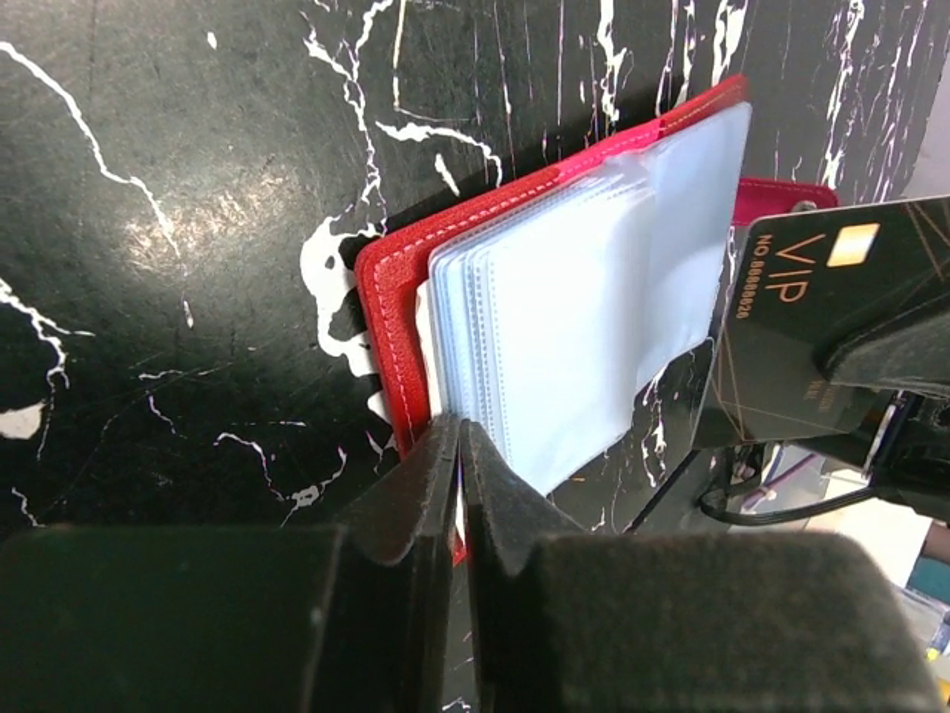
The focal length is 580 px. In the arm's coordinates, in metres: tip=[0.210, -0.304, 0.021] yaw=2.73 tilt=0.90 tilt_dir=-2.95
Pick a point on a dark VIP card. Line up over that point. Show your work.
Dark VIP card: at (823, 274)
Spot straight below the gripper: (438, 422)
Gap right in the image ≈ 0.076 m
Gap up in the image ≈ 0.039 m
Image right, in the arm's axes = (cos(yaw), sin(yaw)) = (cos(2.73), sin(2.73)) = (-0.916, 0.400)
Image up, in the arm's axes = (-sin(yaw), cos(yaw)) = (-0.400, -0.916)
Move = gap right × image right + gap up × image up = 0.076 × (-0.916, 0.400) + 0.039 × (-0.400, -0.916) = (-0.085, -0.005) m
Goal = tip + move = (0.210, -0.304) + (-0.085, -0.005) = (0.125, -0.309) m
Length of the move = √((-0.085)² + (-0.005)²) = 0.085 m
Lined up already (within 0.02 m)? 0.085 ≥ 0.02, so no
